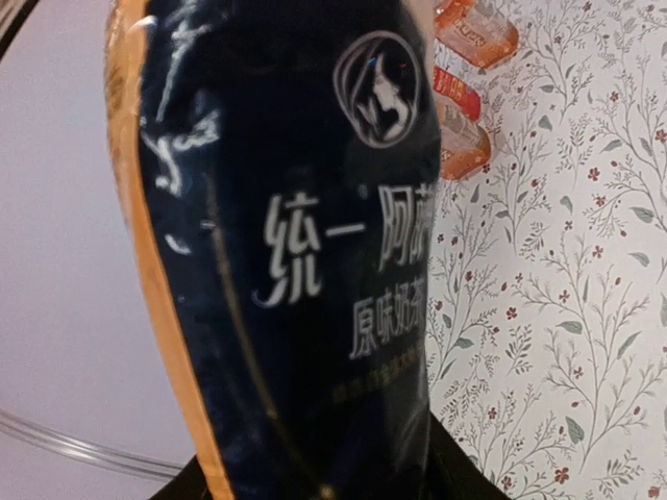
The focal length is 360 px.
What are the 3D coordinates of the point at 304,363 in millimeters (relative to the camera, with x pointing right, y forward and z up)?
(-3, 47, -16)

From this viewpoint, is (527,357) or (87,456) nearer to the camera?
(527,357)

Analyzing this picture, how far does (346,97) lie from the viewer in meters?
0.046

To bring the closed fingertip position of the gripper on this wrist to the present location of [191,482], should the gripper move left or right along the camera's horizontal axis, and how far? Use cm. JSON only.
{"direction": "left", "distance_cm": 2.7}

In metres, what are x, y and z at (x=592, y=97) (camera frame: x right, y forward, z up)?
(0.331, 0.337, 0.187)

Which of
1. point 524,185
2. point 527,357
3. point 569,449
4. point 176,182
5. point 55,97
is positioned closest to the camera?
point 176,182

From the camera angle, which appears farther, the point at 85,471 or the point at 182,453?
the point at 182,453

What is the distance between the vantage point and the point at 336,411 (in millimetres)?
50

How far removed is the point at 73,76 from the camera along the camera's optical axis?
0.523 metres

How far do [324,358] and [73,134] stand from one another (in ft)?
2.341

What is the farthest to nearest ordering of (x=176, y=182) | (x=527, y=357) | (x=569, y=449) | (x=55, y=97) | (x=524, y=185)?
(x=55, y=97) → (x=524, y=185) → (x=527, y=357) → (x=569, y=449) → (x=176, y=182)

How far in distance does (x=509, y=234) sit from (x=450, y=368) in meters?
0.205

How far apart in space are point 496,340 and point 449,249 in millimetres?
184

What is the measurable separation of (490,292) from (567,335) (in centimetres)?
13.9

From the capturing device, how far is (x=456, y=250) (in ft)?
1.759

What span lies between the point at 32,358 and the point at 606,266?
874mm

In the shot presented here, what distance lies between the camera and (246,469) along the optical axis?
1.88 inches

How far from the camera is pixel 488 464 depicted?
0.347 m

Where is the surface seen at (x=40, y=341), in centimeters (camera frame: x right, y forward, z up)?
(-53.0, 48.4, -17.5)

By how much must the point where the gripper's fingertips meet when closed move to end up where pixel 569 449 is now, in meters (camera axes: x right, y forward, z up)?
(0.241, 0.168, -0.154)

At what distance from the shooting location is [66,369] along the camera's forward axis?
49.9 centimetres

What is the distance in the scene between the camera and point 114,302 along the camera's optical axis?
0.545m

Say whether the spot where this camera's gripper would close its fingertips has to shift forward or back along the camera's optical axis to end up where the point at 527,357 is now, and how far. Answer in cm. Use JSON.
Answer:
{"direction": "forward", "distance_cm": 26.2}

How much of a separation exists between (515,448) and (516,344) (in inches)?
4.97

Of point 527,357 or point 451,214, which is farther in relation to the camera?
point 451,214

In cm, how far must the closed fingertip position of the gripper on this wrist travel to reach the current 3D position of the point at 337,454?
4.6

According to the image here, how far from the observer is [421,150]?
56 mm
